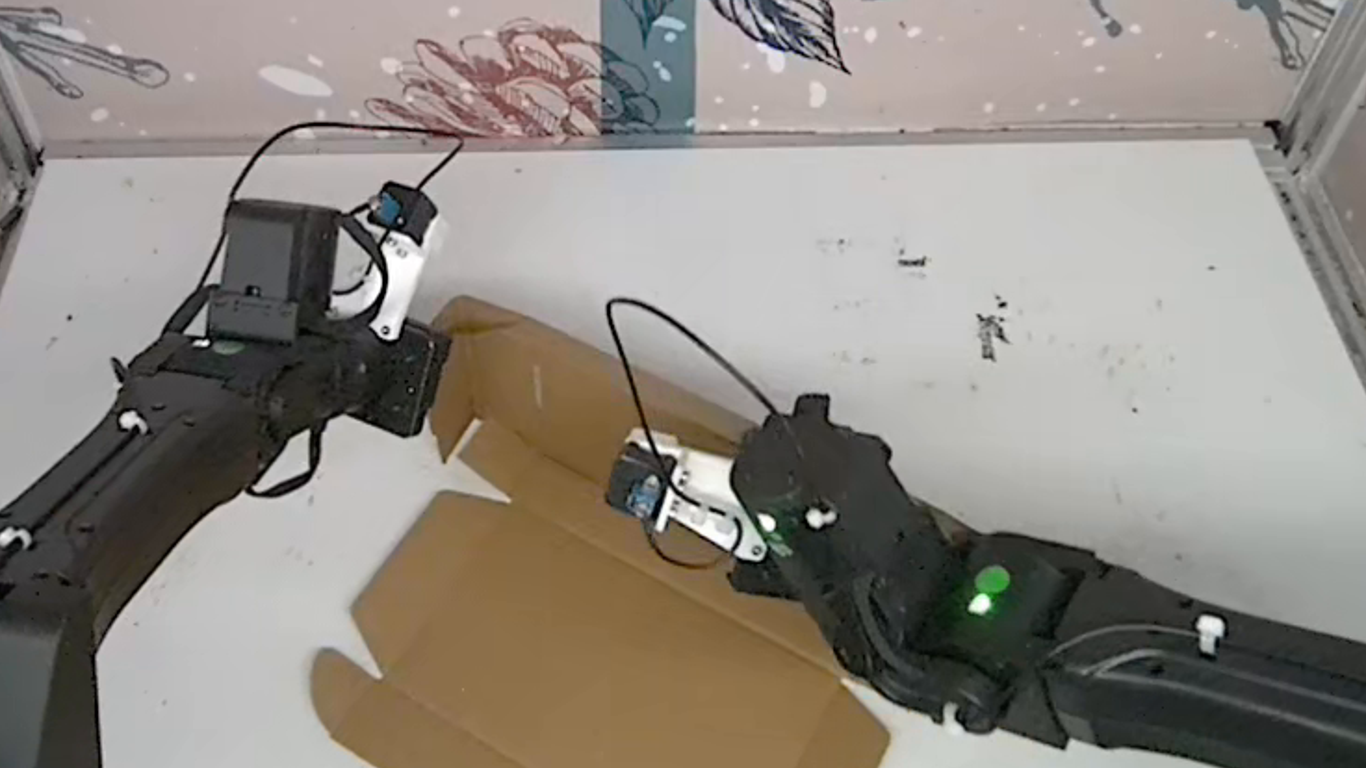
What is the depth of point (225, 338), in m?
0.727
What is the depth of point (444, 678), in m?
0.912
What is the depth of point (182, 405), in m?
0.625
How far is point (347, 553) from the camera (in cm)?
96.7
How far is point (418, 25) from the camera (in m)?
1.184
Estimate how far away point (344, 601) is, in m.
0.946
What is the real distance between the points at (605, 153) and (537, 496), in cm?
38.7
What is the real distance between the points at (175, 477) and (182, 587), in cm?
41.2
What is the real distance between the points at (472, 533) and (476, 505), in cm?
2.3
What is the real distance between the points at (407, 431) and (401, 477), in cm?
19.2
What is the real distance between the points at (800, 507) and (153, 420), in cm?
29.4
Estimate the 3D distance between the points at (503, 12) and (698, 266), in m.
0.280
